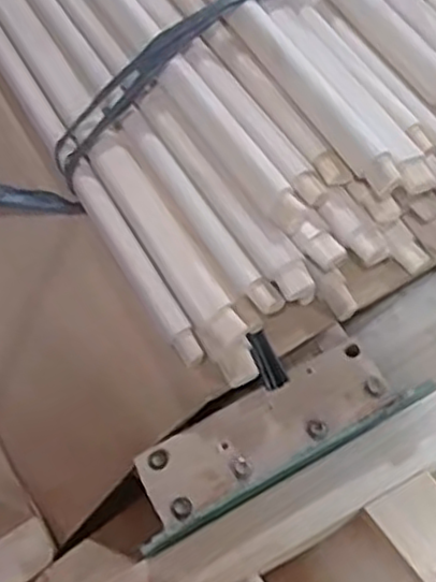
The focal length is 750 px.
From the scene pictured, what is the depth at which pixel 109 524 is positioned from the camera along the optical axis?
531mm

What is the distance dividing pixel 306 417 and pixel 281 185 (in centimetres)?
15.0

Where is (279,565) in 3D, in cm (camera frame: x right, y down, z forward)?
(4.1, 17.9, 50.5)

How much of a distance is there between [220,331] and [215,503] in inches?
4.17

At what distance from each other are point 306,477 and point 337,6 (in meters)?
0.352

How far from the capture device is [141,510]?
1.748 feet

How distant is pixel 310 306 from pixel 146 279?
11.6 centimetres

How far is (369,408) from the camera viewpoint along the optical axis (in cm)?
48.9

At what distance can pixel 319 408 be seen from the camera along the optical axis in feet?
1.610

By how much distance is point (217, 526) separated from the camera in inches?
19.13

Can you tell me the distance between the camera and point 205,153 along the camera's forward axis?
1.690ft

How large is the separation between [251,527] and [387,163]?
24.5 centimetres

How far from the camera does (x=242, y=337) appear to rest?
48.1 centimetres

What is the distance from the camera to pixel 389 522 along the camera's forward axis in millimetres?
481

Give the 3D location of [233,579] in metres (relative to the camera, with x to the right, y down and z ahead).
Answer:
(0.010, 0.174, 0.470)

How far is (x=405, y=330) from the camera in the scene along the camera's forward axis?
0.573 m

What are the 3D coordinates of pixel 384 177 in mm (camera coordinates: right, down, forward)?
(106, -72, 468)
